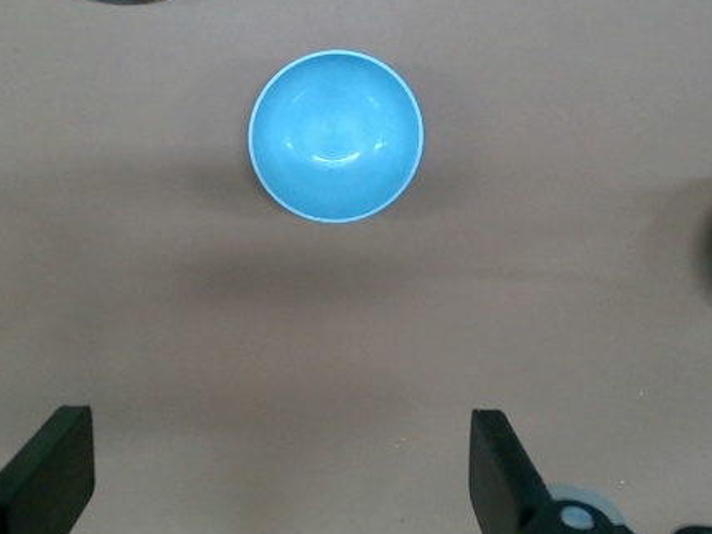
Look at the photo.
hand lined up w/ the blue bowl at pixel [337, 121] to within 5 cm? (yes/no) No
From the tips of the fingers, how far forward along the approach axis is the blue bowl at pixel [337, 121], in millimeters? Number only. 377
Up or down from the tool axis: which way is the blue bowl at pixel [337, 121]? up
